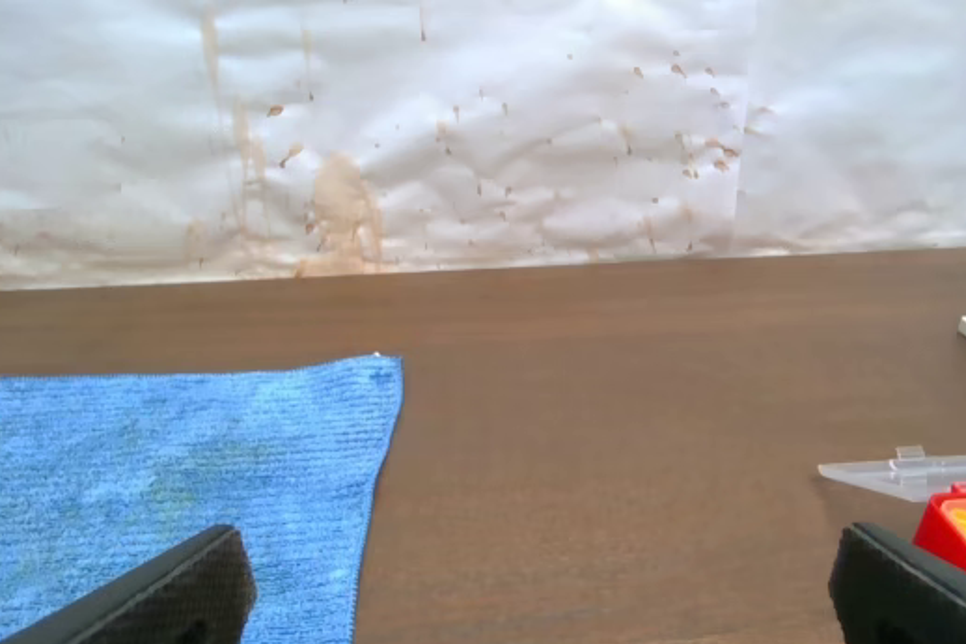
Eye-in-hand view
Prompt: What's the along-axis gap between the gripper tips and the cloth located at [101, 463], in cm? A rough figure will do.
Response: 21 cm.

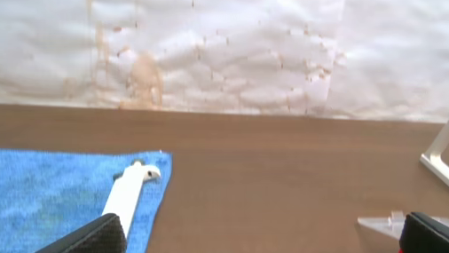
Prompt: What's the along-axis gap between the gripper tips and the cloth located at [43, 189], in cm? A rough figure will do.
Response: 20 cm.

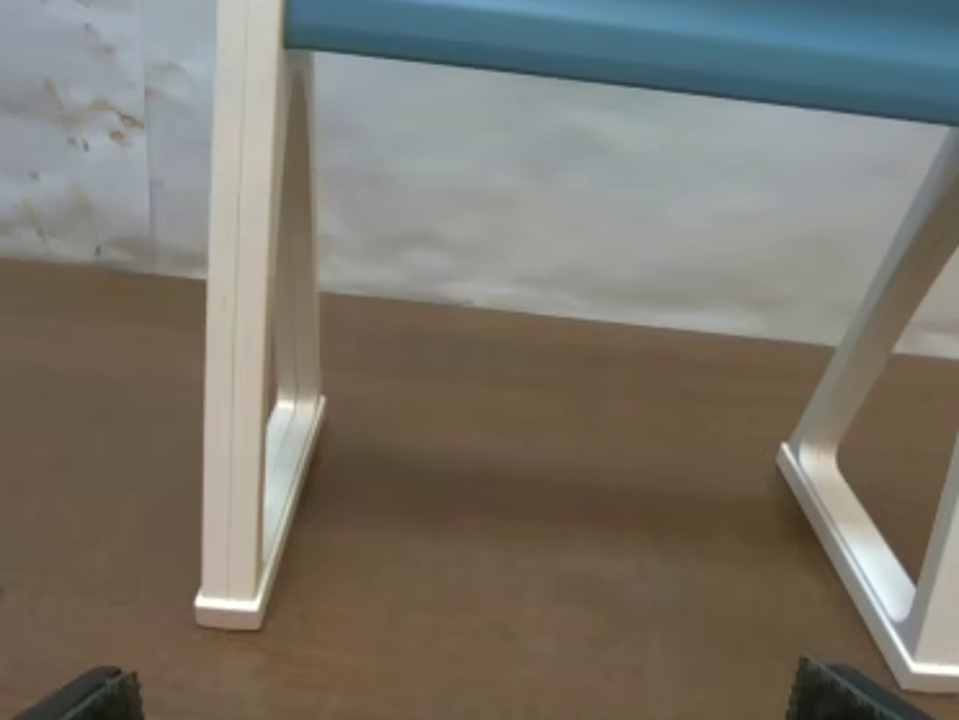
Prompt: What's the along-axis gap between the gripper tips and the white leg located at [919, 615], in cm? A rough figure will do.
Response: 19 cm.

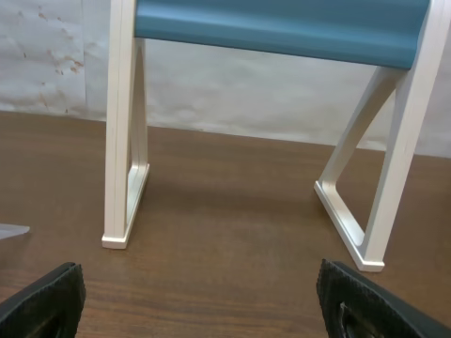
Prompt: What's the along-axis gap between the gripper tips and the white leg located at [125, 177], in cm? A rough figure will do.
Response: 20 cm.

